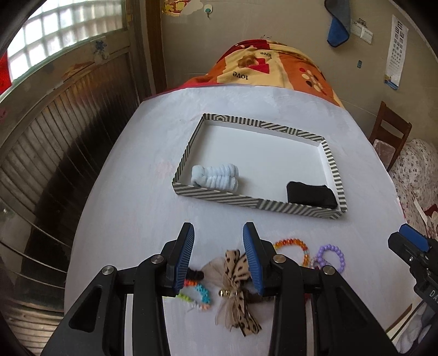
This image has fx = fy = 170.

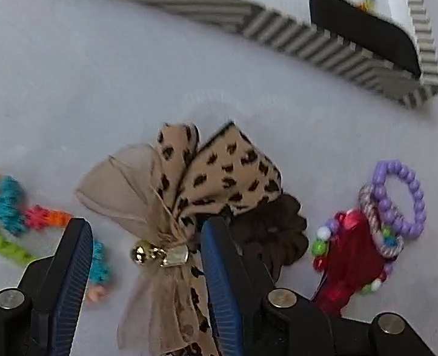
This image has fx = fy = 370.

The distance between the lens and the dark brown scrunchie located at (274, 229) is twenty centimetres.
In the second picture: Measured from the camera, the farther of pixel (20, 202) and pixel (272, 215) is pixel (272, 215).
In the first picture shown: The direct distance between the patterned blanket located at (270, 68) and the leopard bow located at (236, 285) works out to sixty-five centimetres.
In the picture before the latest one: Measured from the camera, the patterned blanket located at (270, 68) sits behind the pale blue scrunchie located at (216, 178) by twenty centimetres.
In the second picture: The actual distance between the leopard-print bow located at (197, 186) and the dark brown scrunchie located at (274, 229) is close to five centimetres.
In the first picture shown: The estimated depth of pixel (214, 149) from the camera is thirty-seven centimetres.
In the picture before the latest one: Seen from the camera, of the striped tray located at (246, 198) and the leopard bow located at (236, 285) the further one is the striped tray.
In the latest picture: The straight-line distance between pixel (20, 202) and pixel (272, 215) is thirteen centimetres.
